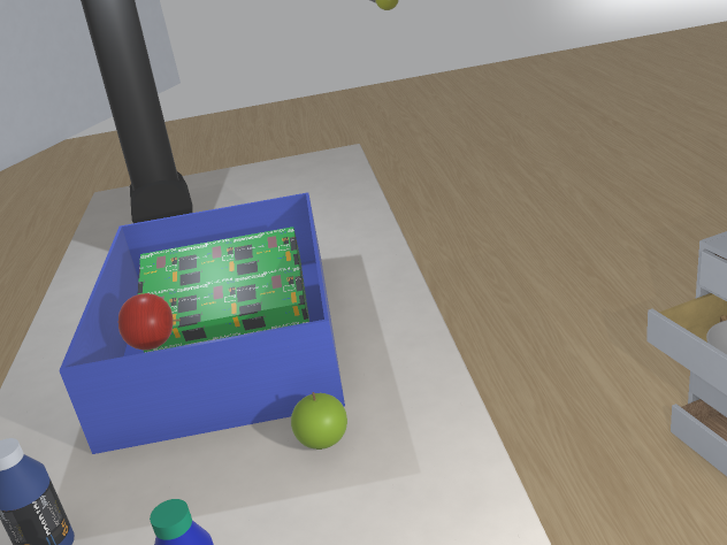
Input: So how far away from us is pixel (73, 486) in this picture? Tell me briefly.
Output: Pixel (73, 486) is at a depth of 0.840 m.
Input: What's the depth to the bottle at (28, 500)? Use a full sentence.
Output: The bottle at (28, 500) has a depth from the camera of 0.710 m.
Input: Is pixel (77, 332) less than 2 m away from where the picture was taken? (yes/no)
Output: Yes.
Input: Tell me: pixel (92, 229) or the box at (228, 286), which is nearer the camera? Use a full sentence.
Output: In the comparison between pixel (92, 229) and the box at (228, 286), the closer to the camera is the box at (228, 286).
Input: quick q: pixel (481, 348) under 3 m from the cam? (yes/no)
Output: Yes.
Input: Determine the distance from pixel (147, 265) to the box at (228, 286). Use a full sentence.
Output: The actual distance between pixel (147, 265) and the box at (228, 286) is close to 0.135 m.
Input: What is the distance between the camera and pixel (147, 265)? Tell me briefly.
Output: The photo places pixel (147, 265) at a depth of 1.088 m.
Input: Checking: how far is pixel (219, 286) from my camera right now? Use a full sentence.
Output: The estimated depth of pixel (219, 286) from the camera is 1.043 m.
